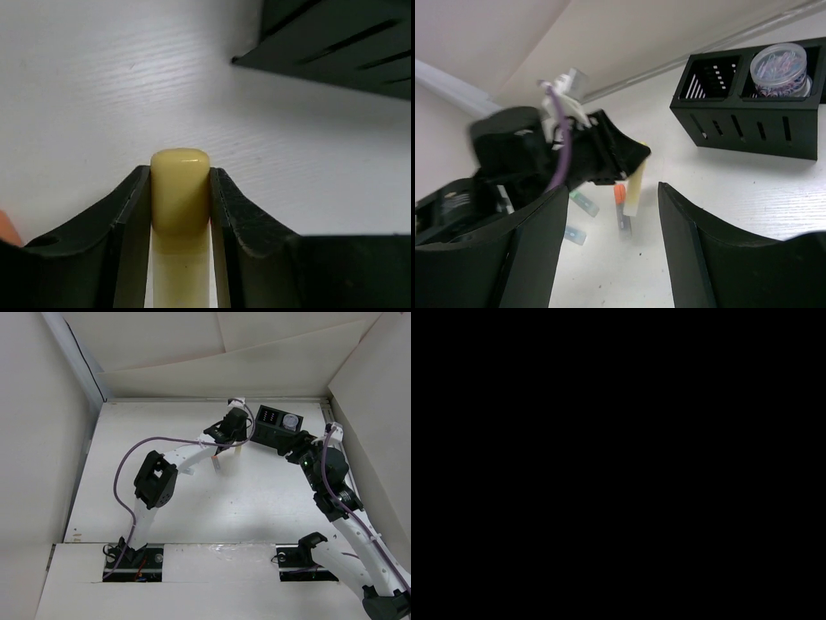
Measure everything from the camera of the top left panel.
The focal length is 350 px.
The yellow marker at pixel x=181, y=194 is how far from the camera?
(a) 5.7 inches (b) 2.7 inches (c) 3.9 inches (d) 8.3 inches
a
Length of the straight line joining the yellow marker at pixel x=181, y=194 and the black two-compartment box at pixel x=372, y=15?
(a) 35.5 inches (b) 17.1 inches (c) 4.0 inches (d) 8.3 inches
c
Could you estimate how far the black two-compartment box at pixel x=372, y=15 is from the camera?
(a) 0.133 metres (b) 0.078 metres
a
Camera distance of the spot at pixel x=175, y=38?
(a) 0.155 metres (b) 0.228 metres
b
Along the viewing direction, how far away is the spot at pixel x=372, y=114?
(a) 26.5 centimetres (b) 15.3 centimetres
a
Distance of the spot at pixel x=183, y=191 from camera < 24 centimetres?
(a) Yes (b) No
a
